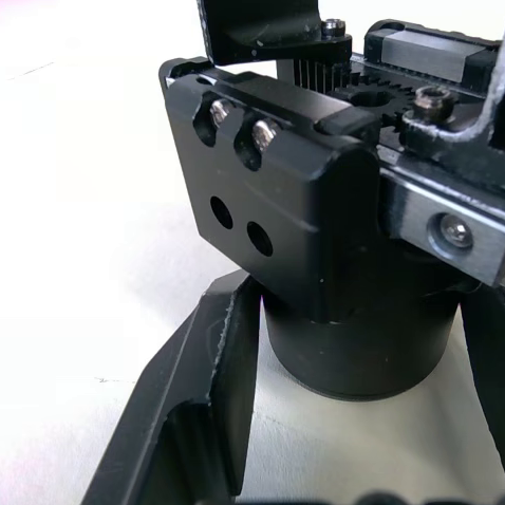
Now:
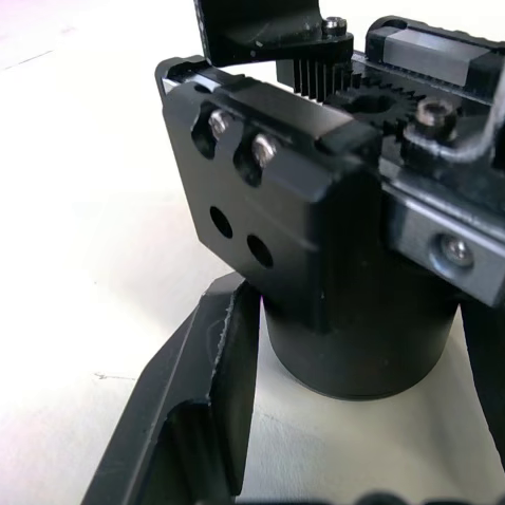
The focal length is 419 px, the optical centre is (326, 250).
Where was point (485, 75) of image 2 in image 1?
[481, 70]
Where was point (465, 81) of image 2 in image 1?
[461, 77]
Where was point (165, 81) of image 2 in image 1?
[168, 80]
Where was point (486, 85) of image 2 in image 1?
[482, 80]
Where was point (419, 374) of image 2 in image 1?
[422, 375]
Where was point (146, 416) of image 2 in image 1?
on the gripper
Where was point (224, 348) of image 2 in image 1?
on the gripper
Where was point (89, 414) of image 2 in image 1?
[90, 418]
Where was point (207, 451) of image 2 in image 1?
on the gripper
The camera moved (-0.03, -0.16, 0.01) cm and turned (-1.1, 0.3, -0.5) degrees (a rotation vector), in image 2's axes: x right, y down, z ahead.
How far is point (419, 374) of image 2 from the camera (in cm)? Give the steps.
In image 1: (422, 375)
Lens distortion: small
Without the rotation = (422, 375) rotated by (1.1, -0.3, 0.5) degrees = (418, 367)
Shift in y = 367 − 374 = -7 px, too small to triangulate
Estimated depth ≈ 9.5 cm
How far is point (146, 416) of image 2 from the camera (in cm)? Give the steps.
In image 1: it moves with the camera, so can't triangulate
Estimated depth ≈ 5.7 cm
